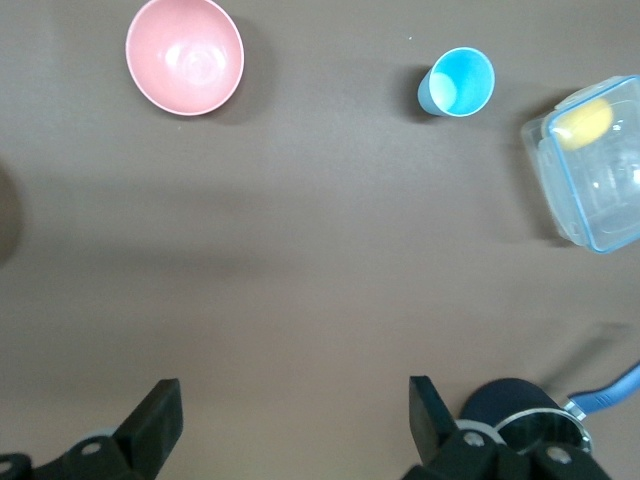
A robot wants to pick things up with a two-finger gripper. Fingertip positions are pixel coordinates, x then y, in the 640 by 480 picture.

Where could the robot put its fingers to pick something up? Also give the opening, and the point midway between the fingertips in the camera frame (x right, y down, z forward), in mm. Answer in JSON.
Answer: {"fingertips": [[442, 50], [469, 119]], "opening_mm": 90, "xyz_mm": [165, -192, 474]}

